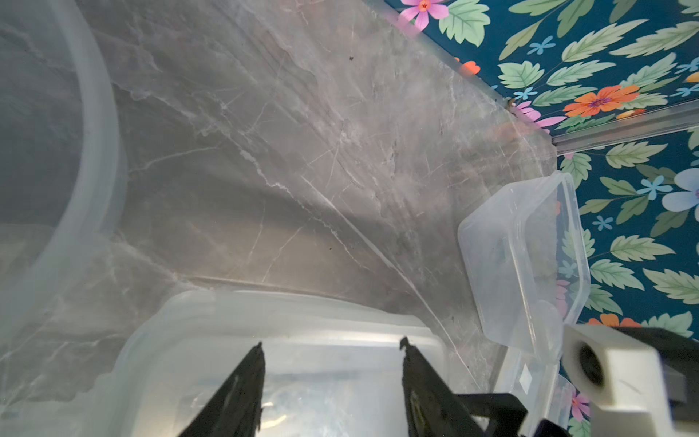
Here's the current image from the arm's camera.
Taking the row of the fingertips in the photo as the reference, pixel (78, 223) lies above it.
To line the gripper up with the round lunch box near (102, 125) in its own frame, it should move 12.4 cm left and 7.2 cm up.
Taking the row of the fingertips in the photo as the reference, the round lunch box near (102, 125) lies above it.
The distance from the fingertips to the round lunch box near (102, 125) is 16.2 cm.
